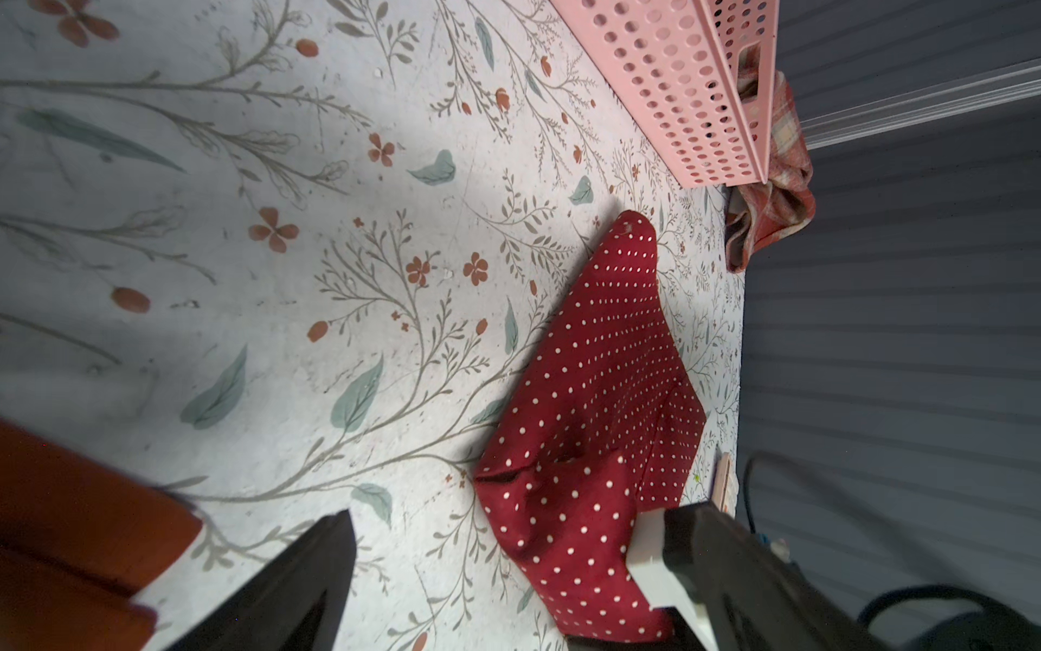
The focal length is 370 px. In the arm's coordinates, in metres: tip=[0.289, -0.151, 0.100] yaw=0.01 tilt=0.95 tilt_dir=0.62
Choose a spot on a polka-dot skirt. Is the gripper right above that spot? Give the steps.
Polka-dot skirt: pixel (596, 382)
Spot straight below the gripper: (365, 457)
Error right in the image ~ 0.163 m
Error up in the image ~ 0.014 m
Image right, in the arm's axes = (cos(yaw), sin(yaw)) = (cos(0.01), sin(0.01)) = (1.000, 0.010)
Image up, in the arm's axes = (-sin(yaw), cos(yaw)) = (-0.010, 1.000)
Move = error right * image right + error up * image up = 0.163 * (1.000, 0.010) + 0.014 * (-0.010, 1.000) = (0.163, 0.016) m
Goal = tip + move = (0.289, -0.151) + (0.163, 0.016) = (0.452, -0.135) m
Length of the move = sqrt(0.163**2 + 0.016**2) = 0.164 m
Lined up (within 0.02 m)? 0.164 >= 0.02, so no
